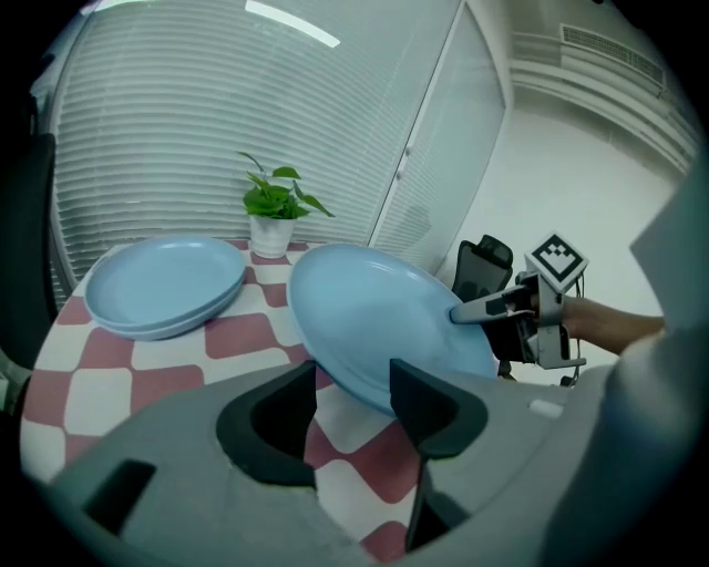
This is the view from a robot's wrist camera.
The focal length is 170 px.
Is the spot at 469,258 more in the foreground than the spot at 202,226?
no
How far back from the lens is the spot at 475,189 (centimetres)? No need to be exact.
121 centimetres, roughly.
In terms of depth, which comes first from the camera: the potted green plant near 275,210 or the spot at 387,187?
The potted green plant near 275,210, by the look of it.
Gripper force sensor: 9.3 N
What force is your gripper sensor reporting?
My gripper force sensor reads 9.3 N.
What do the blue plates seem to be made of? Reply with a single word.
Plastic
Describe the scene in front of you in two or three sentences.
A table with a red and white checkered covering holds stacked light blue plates on the left and a small plant in a white pot near the back. Another light blue plate is tilted up in front of my gripper, with a second gripper carrying a black-and-white marker cube at its right side. Behind the table are windows with horizontal blinds and a white wall.
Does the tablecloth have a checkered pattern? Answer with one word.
Yes
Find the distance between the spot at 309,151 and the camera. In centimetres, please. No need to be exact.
The spot at 309,151 sits about 40 centimetres away.
